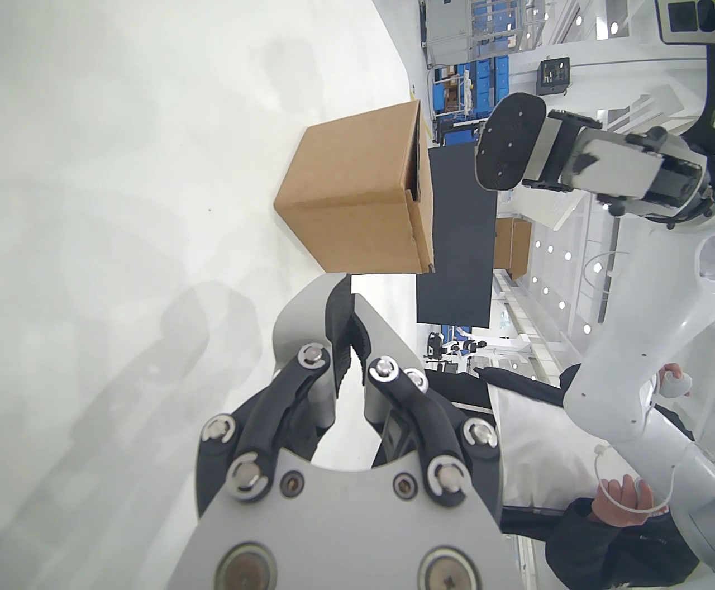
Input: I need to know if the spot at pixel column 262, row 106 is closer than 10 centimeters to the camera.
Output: No.
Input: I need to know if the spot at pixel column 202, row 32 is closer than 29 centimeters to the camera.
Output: Yes.
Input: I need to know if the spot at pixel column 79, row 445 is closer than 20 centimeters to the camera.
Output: Yes.
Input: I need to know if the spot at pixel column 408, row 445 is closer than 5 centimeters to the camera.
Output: No.
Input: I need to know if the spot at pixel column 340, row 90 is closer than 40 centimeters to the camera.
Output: Yes.
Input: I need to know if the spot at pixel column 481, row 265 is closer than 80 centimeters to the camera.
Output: No.
